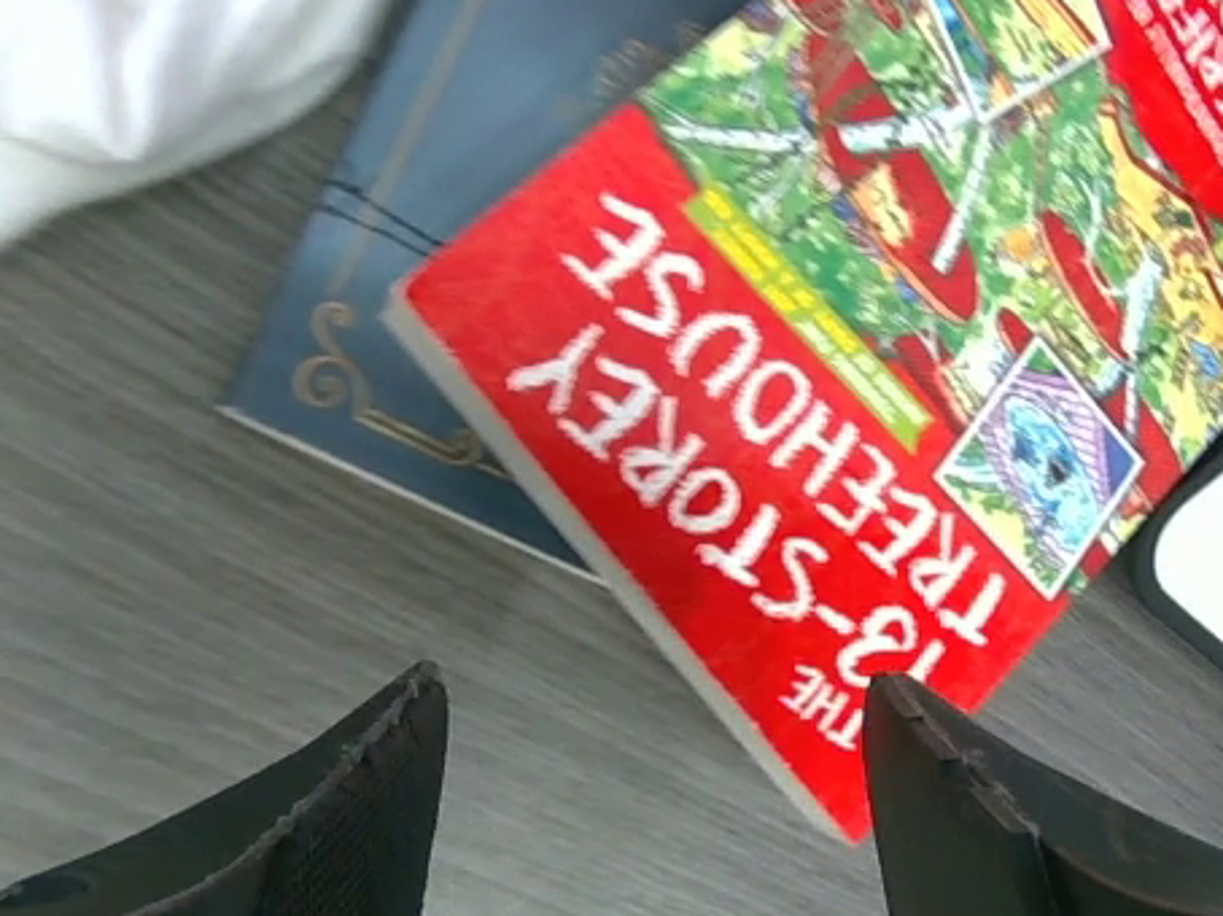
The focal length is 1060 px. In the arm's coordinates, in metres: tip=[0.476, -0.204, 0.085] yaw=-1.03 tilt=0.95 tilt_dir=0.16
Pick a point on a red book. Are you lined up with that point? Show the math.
Red book: pixel (876, 319)
Spot straight below the gripper: (514, 662)
Error right in the image ≈ 0.055 m
Error up in the image ≈ 0.064 m
Image right, in the arm's axes = (cos(yaw), sin(yaw)) = (cos(-1.03), sin(-1.03)) = (0.515, -0.857)
Image up, in the arm's axes = (-sin(yaw), cos(yaw)) = (0.857, 0.515)
Move = error right × image right + error up × image up = 0.055 × (0.515, -0.857) + 0.064 × (0.857, 0.515) = (0.083, -0.014) m
Target = tip + move = (0.476, -0.204) + (0.083, -0.014) = (0.559, -0.218) m
Distance to move = √(0.083² + (-0.014)²) = 0.084 m
Lined up (within 0.02 m)? 0.084 ≥ 0.02, so no
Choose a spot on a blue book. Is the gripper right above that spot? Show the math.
Blue book: pixel (540, 22)
Spot straight below the gripper: (514, 662)
Error right in the image ≈ -0.003 m
Error up in the image ≈ 0.114 m
Image right, in the arm's axes = (cos(yaw), sin(yaw)) = (cos(-1.03), sin(-1.03)) = (0.515, -0.857)
Image up, in the arm's axes = (-sin(yaw), cos(yaw)) = (0.857, 0.515)
Move = error right × image right + error up × image up = -0.003 × (0.515, -0.857) + 0.114 × (0.857, 0.515) = (0.096, 0.061) m
Target = tip + move = (0.476, -0.204) + (0.096, 0.061) = (0.572, -0.143) m
Distance to move = √(0.096² + 0.061²) = 0.114 m
Lined up (within 0.02 m)? 0.114 ≥ 0.02, so no
